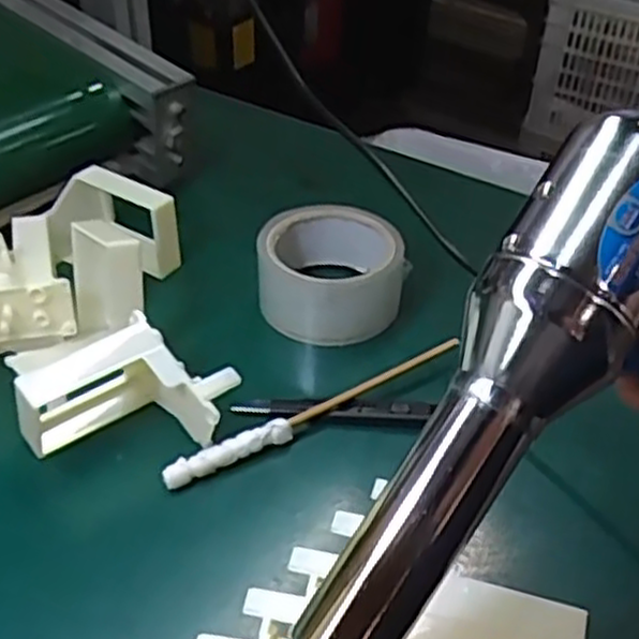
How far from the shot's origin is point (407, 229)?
532 millimetres

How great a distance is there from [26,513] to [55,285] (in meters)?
0.133

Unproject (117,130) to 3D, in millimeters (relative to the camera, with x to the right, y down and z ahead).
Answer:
(-155, -145, 648)

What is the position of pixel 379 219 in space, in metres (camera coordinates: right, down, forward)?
(0.040, -0.067, 0.555)

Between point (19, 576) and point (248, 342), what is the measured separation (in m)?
0.209

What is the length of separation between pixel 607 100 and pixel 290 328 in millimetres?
1528

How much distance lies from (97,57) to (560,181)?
18.38 inches

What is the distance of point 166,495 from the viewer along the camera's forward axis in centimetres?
42.6

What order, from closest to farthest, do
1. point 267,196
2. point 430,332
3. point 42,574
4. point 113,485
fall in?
1. point 42,574
2. point 113,485
3. point 430,332
4. point 267,196

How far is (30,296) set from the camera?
18.86 inches

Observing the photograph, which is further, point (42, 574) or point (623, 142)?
point (42, 574)

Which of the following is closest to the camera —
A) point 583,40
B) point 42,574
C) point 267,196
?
point 42,574

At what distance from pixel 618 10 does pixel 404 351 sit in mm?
1425

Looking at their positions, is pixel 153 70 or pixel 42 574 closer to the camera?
pixel 42 574

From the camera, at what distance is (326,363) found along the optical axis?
0.528 metres

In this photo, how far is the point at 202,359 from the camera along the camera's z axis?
21.35 inches

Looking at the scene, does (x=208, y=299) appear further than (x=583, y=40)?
No

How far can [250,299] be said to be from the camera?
0.566 m

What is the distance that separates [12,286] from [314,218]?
0.199 m

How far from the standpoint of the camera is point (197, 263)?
59.8cm

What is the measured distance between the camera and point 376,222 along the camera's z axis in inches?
21.92

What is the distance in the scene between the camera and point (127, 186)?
57.0cm

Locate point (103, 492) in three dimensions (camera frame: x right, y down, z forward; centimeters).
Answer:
(-11.3, 9.0, 42.9)
